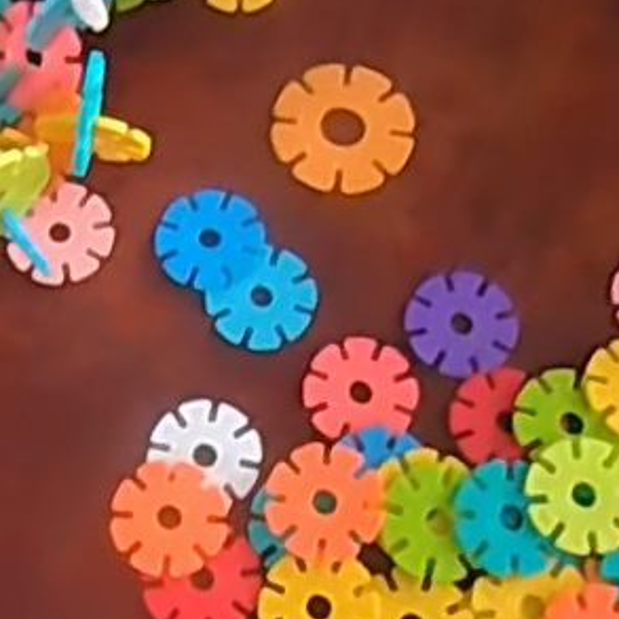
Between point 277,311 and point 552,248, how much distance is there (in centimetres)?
8.6

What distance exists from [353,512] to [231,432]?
0.042m

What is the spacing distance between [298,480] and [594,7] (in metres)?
0.184

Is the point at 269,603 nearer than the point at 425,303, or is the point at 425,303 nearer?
the point at 269,603

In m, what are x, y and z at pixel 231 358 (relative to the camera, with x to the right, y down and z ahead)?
(-0.023, 0.014, 0.367)

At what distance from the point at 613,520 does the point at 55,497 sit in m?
0.154

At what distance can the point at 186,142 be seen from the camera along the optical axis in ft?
1.269

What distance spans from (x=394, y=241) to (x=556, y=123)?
0.065 m

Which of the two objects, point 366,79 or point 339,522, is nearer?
point 339,522

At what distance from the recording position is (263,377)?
365 millimetres

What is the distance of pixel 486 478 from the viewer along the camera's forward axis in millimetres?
353

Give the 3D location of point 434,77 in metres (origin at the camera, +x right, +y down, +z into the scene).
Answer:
(0.039, -0.074, 0.401)

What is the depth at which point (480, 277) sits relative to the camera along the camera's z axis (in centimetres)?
38.1

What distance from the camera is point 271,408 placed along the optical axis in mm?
362

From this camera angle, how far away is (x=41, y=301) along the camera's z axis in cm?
36.6

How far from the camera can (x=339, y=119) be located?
0.394 meters

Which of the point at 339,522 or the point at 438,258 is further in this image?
the point at 438,258

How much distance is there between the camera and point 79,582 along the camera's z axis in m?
0.338

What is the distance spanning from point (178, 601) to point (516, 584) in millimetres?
92

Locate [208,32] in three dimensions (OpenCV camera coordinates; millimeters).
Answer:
(-33, -89, 399)

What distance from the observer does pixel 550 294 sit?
15.03 inches
